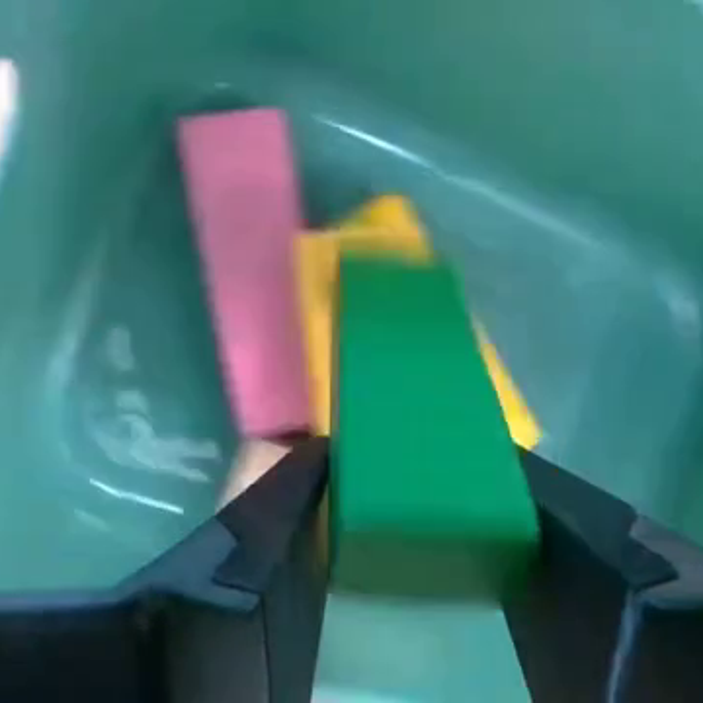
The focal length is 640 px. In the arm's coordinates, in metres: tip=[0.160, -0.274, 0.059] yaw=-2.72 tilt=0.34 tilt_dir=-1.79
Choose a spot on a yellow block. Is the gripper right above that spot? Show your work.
Yellow block: pixel (381, 231)
Spot straight below the gripper: (413, 461)
Error right in the image ≈ 0.005 m, after correcting for the viewing angle (in raw pixels, the point is left of the landing spot)
Error up in the image ≈ 0.043 m
Image right, in the arm's axes = (cos(yaw), sin(yaw)) = (cos(-2.72), sin(-2.72)) = (-0.912, -0.409)
Image up, in the arm's axes = (-sin(yaw), cos(yaw)) = (0.409, -0.912)
Move = error right × image right + error up × image up = 0.005 × (-0.912, -0.409) + 0.043 × (0.409, -0.912) = (0.013, -0.041) m
Target = tip + move = (0.160, -0.274) + (0.013, -0.041) = (0.173, -0.315) m
Length of the move = √(0.013² + (-0.041)²) = 0.043 m
Lined up (within 0.02 m)? 0.043 ≥ 0.02, so no
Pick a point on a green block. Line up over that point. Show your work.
Green block: pixel (432, 506)
Spot straight below the gripper: (413, 461)
Error right in the image ≈ -0.007 m, after correcting for the viewing angle (in raw pixels, the point is right of the landing spot)
Error up in the image ≈ 0.002 m
Image right, in the arm's axes = (cos(yaw), sin(yaw)) = (cos(-2.72), sin(-2.72)) = (-0.912, -0.409)
Image up, in the arm's axes = (-sin(yaw), cos(yaw)) = (0.409, -0.912)
Move = error right × image right + error up × image up = -0.007 × (-0.912, -0.409) + 0.002 × (0.409, -0.912) = (0.007, 0.001) m
Target = tip + move = (0.160, -0.274) + (0.007, 0.001) = (0.167, -0.273) m
Length of the move = √(0.007² + 0.001²) = 0.007 m
Already lined up (within 0.02 m)? 0.007 < 0.02, so yes
